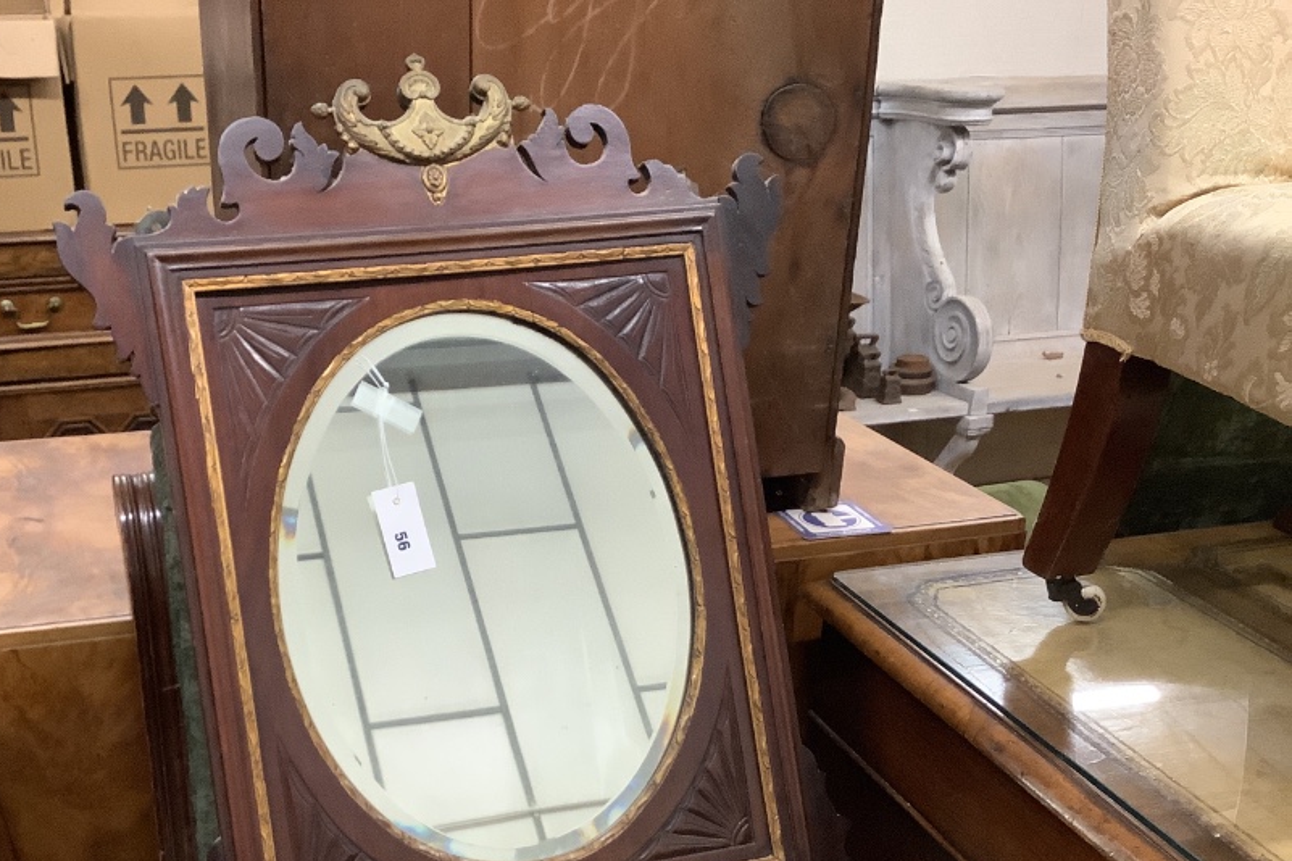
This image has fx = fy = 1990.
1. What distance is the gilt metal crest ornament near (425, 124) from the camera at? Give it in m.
Approximately 1.558 meters.
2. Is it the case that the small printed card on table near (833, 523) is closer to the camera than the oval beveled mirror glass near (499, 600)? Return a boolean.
False
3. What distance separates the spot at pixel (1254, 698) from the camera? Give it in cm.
Approximately 174.4 centimeters.
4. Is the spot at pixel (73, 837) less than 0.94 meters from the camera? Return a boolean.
False
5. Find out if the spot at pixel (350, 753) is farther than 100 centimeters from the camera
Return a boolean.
True
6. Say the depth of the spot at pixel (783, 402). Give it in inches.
Approximately 77.1 inches.
